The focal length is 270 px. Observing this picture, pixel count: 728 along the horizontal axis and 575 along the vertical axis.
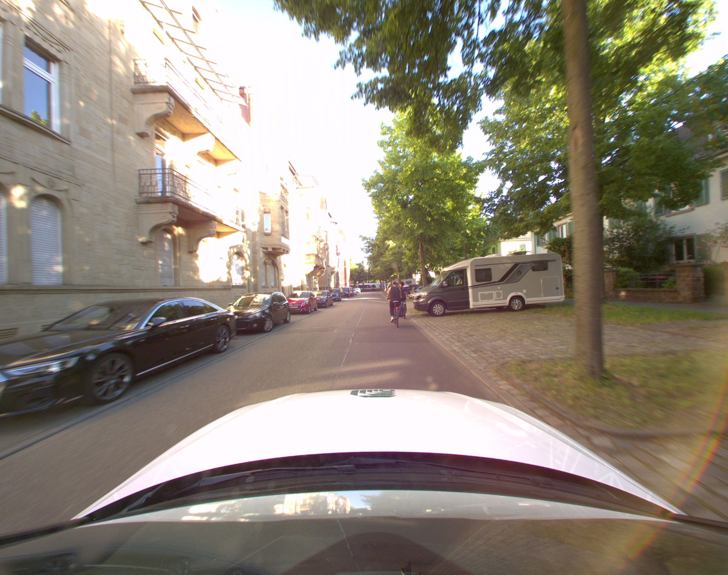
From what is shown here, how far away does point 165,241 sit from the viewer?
402 inches

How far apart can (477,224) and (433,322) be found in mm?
16831

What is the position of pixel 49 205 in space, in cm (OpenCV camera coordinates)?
(-769, -190, 655)

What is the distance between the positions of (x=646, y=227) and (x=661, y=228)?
0.57m

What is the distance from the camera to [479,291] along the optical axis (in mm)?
12698

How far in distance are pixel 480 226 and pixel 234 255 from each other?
1947 cm

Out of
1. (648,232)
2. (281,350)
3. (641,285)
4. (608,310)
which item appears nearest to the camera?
(281,350)

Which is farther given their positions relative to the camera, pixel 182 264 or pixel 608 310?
pixel 182 264

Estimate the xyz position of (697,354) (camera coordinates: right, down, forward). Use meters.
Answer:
(5.28, 1.08, 4.39)

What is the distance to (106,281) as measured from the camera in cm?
764

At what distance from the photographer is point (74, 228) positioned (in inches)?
273

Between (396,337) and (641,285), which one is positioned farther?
(641,285)

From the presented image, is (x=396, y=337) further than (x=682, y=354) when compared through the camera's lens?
Yes

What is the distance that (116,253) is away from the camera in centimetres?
797

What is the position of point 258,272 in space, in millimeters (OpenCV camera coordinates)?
(-7241, -848, 17827)

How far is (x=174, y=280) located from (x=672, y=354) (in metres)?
14.0

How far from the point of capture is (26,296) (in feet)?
19.3

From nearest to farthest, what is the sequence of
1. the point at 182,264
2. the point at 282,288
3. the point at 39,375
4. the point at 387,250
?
the point at 39,375
the point at 182,264
the point at 282,288
the point at 387,250

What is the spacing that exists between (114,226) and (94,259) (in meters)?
1.17

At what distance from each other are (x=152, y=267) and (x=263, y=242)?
9.58 metres

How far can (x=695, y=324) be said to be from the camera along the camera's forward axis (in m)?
6.74

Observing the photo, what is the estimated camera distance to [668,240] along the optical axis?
48.1 feet

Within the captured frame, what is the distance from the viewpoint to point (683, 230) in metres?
14.1
